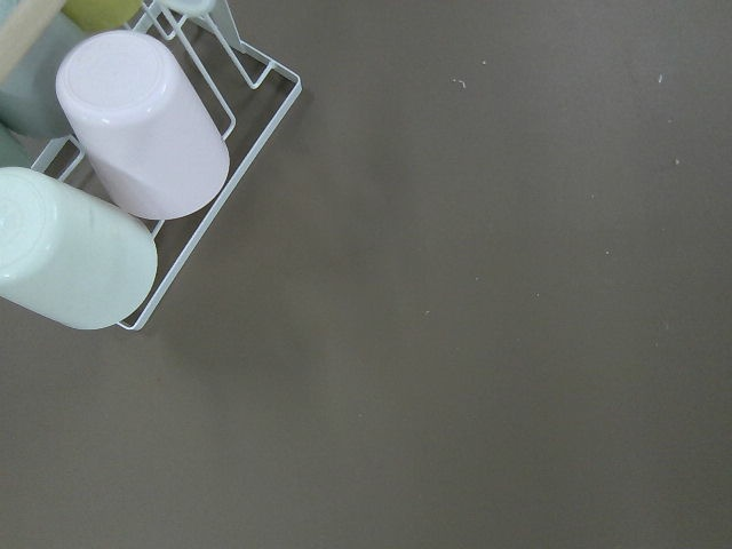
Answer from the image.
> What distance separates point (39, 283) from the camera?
10 in
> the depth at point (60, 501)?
15 in
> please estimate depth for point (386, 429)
15 in
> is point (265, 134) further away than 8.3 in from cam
yes
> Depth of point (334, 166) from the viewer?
16 in
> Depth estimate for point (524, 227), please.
16 in
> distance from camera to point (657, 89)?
17 in
